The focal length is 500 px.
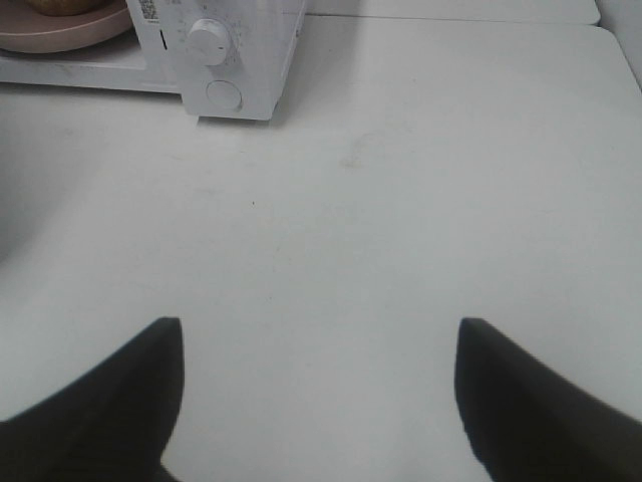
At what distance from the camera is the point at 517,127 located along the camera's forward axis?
528 mm

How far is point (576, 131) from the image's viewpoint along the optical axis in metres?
0.52

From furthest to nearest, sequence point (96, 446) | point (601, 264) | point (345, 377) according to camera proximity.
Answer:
point (601, 264) → point (345, 377) → point (96, 446)

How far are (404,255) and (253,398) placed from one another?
6.60 inches

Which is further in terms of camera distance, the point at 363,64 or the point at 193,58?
the point at 363,64

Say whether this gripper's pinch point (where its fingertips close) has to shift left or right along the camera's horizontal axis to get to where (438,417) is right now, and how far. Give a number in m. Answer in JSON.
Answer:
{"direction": "right", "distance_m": 0.079}

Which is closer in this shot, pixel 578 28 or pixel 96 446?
pixel 96 446

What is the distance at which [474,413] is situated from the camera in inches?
4.33

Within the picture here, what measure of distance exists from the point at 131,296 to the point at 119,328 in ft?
0.09

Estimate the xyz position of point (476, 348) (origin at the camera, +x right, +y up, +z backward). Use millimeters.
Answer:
(34, -28, -109)

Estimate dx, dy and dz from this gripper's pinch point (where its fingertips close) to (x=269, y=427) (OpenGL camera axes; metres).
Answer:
(-0.035, -0.106, -0.216)

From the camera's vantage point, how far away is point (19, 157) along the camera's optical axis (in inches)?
20.25

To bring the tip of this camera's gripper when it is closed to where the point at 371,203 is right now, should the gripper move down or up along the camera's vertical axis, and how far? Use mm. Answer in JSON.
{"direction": "up", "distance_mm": 48}

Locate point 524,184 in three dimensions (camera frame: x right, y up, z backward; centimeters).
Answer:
(19.2, 3.5, -47.5)

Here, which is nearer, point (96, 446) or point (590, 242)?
point (96, 446)

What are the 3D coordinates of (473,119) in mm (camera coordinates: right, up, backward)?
(164, 108, -538)

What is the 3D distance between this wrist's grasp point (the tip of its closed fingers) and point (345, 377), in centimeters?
25.0

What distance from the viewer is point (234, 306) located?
39.7cm

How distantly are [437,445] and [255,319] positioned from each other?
15.7 centimetres

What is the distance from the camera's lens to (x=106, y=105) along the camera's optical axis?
0.57 m

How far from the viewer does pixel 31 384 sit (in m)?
0.36

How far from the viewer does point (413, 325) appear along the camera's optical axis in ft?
1.25

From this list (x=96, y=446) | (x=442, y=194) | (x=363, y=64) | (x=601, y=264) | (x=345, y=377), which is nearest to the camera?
(x=96, y=446)

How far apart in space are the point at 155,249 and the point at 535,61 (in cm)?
48.4

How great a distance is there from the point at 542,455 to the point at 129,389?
6.9cm

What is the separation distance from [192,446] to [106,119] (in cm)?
37.0

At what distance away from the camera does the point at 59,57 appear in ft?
1.75
